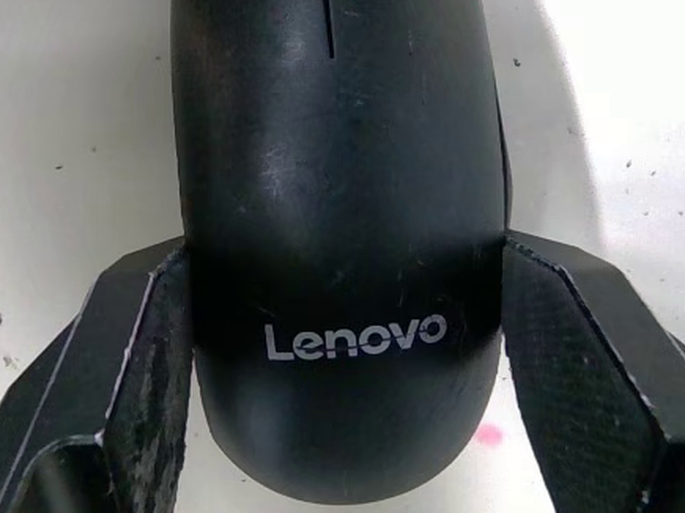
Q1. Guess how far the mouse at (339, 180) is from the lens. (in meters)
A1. 0.09 m

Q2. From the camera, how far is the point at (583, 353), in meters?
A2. 0.07 m

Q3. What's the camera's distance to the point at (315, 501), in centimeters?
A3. 10 cm

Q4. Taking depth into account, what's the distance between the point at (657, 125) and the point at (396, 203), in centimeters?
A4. 8 cm

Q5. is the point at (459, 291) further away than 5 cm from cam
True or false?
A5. true

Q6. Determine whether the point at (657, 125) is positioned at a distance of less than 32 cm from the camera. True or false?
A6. true

